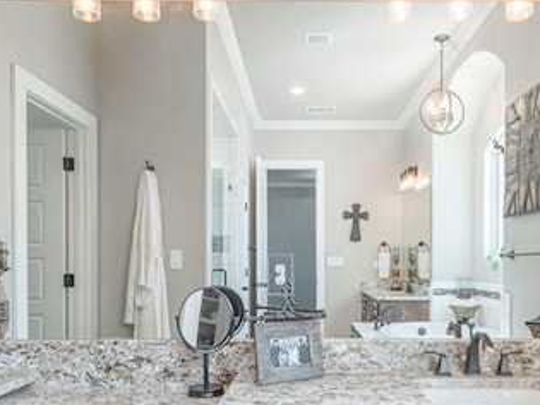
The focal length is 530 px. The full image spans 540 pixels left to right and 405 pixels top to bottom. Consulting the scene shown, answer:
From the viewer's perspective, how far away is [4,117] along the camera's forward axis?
2069 millimetres

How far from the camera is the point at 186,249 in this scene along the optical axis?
1985 millimetres

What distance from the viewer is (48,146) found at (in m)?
2.09

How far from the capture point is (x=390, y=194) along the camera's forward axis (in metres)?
2.23

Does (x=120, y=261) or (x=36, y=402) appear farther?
(x=120, y=261)

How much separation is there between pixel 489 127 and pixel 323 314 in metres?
1.09

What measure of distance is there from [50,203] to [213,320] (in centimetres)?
81

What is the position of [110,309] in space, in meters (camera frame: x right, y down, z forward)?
(-0.57, 0.40, 1.95)

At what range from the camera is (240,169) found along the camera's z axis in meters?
2.23

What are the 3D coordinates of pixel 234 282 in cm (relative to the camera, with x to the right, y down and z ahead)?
(-13, 30, 197)

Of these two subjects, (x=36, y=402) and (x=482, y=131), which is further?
(x=482, y=131)

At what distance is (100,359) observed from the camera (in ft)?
6.13

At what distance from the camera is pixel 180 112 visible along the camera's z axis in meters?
2.12

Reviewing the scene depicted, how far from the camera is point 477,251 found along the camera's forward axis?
2.12 metres

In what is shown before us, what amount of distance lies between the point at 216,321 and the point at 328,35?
1.15 metres

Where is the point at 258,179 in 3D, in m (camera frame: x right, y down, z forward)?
(-0.04, -0.09, 2.28)

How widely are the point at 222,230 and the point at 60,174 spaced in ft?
2.09

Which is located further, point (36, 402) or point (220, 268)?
point (220, 268)

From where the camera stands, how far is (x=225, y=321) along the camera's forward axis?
1.74 m

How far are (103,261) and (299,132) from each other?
958 millimetres

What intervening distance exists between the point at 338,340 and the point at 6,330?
118 cm
